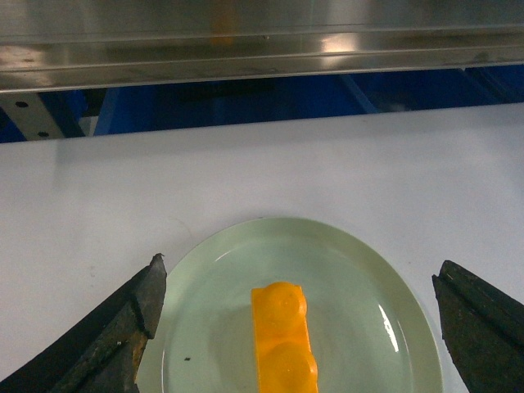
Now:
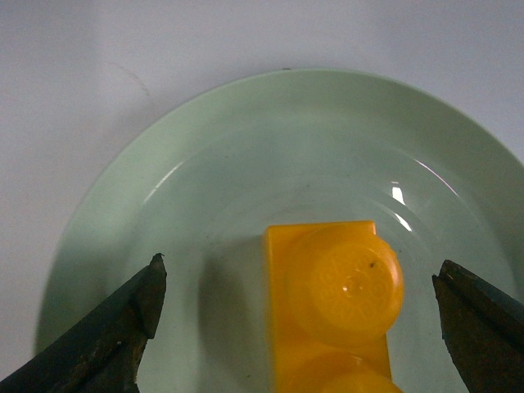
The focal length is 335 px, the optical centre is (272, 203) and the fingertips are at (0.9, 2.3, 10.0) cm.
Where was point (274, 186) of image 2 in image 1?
[256, 277]
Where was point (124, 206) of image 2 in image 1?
[178, 290]
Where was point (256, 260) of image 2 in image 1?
[248, 318]
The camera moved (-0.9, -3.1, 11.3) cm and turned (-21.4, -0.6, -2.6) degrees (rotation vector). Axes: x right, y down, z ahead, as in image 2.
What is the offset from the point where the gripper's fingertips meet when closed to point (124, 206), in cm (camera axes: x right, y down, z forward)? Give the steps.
Same point in image 1: (178, 290)
Lens distortion: small
Corrected for the turn = (178, 290) rotated by (21.4, 0.6, 2.6) degrees = (183, 159)
Parallax in x = 183 - 124 = 59 px
Pixels from centre = 183 - 272 = -89 px
Depth = (focal length × move right - pixels from centre × move ahead) / parallax = (335 × (-0.9) - (-89) × 11.3) / 59 = (-301.5 - (-1005.7)) / 59 = 704.2 / 59 = 11.9 cm
Right of the camera = (x - centre x) × depth / focal length = (124 - 272) × 11.9 / 335 = -5.3 cm
Down from the camera = (y - centre y) × depth / focal length = (206 - 203) × 11.9 / 335 = 0.1 cm
From the fingertips = (right, down, depth) - fingertips = (-5.3, 0.1, 11.9) - (0.9, 2.3, 10.0) = (-6.2, -2.2, 1.9) cm
Between the fingers? no
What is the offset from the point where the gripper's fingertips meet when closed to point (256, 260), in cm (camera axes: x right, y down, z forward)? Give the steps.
Same point in image 1: (248, 318)
Lens distortion: small
Corrected for the turn = (248, 318) rotated by (21.4, 0.6, 2.6) degrees = (251, 188)
Parallax in y = 188 - 260 = -72 px
Pixels from centre = 188 - 203 = -15 px
Depth = (focal length × move down - pixels from centre × move ahead) / parallax = (335 × (-3.1) - (-15) × 11.3) / (-72) = (-1038.5 - (-169.5)) / (-72) = -869 / (-72) = 12.1 cm
Right of the camera = (x - centre x) × depth / focal length = (256 - 272) × 12.1 / 335 = -0.6 cm
Down from the camera = (y - centre y) × depth / focal length = (260 - 203) × 12.1 / 335 = 2.1 cm
From the fingertips = (right, down, depth) - fingertips = (-0.6, 2.1, 12.1) - (0.9, 2.3, 10.0) = (-1.5, -0.2, 2.1) cm
Between the fingers? no
